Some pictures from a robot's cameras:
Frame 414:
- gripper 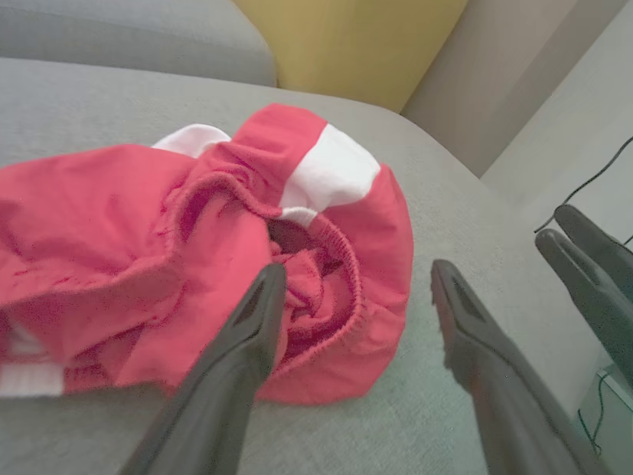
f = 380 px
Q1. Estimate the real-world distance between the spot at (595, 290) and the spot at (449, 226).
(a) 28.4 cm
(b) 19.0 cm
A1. a

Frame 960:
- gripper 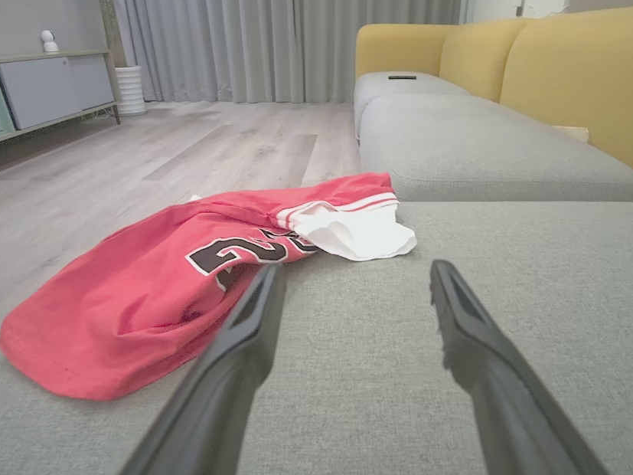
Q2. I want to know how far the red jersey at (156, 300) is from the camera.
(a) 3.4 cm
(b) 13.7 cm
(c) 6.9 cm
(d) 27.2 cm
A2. d

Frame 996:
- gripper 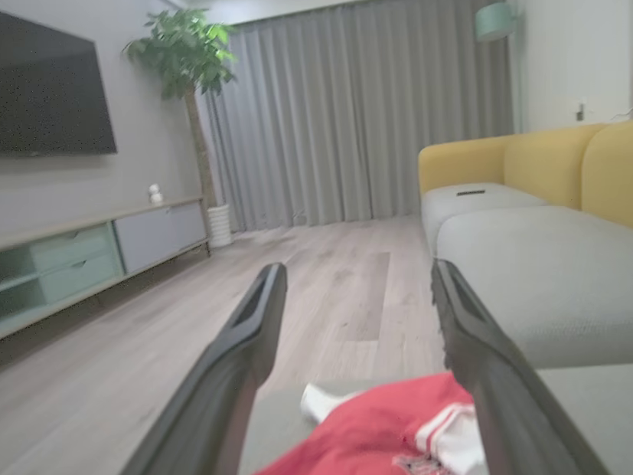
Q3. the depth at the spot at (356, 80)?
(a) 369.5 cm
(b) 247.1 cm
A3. a

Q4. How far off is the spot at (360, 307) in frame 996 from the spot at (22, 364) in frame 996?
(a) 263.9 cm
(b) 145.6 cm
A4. b

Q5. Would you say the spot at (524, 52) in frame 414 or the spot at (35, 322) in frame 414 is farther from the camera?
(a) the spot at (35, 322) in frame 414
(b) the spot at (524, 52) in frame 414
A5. b

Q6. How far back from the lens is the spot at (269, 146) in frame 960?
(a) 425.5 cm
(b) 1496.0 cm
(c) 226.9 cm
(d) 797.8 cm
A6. c

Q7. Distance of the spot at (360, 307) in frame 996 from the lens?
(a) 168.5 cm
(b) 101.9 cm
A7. a

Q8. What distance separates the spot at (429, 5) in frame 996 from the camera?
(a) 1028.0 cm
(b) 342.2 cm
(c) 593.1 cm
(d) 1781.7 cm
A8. b

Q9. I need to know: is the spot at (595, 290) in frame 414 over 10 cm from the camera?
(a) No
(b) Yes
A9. b

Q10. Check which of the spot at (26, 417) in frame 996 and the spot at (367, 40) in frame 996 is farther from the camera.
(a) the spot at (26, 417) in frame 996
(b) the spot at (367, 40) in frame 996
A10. b

